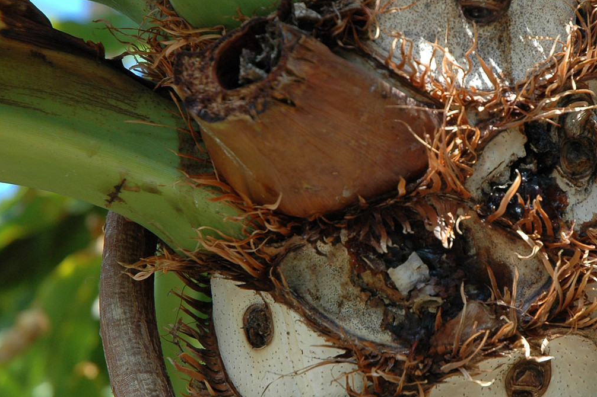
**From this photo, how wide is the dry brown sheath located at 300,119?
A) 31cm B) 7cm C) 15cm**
B)

